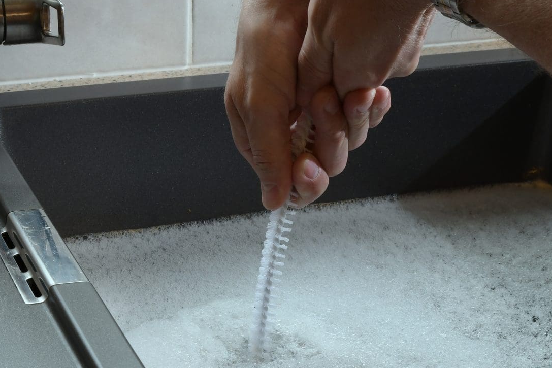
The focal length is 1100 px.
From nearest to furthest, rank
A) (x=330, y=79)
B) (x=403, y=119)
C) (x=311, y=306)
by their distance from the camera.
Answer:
(x=330, y=79)
(x=311, y=306)
(x=403, y=119)

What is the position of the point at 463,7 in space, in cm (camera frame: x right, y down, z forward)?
(10, -10, 62)

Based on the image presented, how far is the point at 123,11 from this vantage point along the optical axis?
1.09 m

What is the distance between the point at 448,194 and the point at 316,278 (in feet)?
0.83

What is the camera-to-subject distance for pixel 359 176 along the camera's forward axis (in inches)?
45.9

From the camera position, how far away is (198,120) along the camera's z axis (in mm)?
1077

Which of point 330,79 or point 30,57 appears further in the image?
point 30,57

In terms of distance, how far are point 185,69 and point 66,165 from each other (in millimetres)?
184

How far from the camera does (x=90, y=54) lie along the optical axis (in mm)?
1092

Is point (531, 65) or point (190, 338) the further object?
point (531, 65)

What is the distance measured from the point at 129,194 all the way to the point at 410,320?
30 cm

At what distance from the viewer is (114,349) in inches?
25.3

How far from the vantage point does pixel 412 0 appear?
675mm

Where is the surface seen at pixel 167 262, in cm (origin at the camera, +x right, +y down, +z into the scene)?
(-10, 7, 104)

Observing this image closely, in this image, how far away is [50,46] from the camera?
107cm

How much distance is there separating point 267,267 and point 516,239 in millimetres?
340

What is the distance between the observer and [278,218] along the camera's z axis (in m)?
0.84

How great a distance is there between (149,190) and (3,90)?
17cm

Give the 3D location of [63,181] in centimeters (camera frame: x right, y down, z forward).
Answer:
(-20, 0, 103)

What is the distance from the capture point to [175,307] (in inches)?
38.1

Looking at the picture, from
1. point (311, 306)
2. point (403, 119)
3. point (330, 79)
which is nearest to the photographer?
point (330, 79)

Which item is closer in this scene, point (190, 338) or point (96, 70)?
point (190, 338)

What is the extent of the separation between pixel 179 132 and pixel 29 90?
0.15 meters
